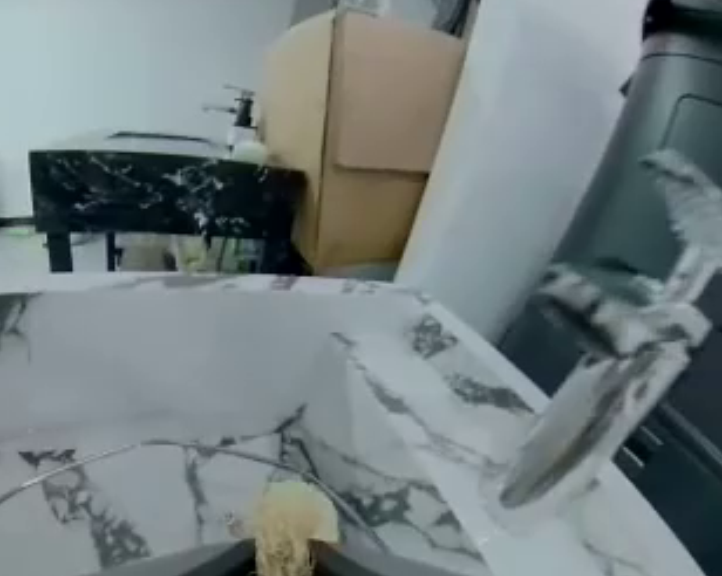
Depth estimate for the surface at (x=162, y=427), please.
27.4 centimeters
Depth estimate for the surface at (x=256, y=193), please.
67.9 centimeters
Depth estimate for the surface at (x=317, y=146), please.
66.0 centimeters
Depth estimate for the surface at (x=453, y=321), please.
32.4 centimeters
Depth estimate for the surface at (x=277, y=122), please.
84.2 centimeters
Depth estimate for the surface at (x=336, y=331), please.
32.4 centimeters
